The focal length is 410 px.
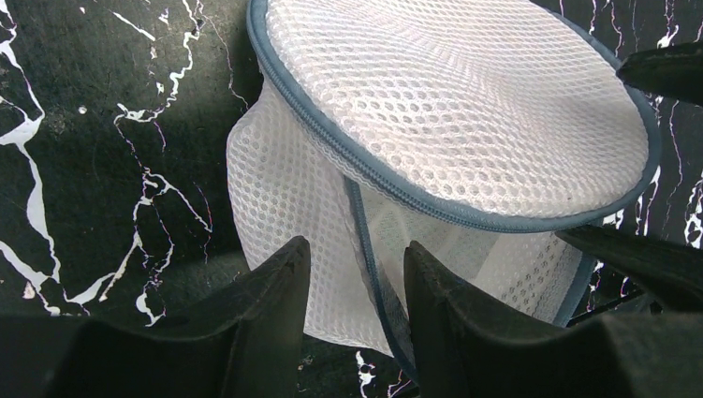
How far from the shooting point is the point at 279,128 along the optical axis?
6.36 inches

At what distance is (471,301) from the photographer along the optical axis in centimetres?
8.7

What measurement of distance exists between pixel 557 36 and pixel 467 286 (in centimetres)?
14.0

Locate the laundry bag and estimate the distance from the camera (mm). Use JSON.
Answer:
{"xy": [460, 102], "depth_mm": 119}

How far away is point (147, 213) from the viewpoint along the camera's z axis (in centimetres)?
18.8

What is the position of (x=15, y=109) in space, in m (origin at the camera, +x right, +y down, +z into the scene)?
(-0.133, -0.036, 0.162)

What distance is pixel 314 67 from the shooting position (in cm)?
11.4

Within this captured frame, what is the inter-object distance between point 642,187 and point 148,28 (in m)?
0.199

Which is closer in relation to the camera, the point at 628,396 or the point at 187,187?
the point at 628,396

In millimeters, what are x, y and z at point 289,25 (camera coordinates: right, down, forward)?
(-19, -53, 123)

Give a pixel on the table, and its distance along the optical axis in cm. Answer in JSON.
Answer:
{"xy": [94, 111], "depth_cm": 17.1}

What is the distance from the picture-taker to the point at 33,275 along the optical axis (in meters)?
0.178

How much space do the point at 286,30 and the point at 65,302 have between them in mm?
160

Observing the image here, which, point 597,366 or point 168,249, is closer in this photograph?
point 597,366

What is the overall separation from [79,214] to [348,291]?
0.403 ft

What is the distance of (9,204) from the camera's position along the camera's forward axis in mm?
169

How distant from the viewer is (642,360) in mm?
31

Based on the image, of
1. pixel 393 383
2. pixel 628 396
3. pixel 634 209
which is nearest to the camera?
pixel 628 396

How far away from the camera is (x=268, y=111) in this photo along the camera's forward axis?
166 millimetres
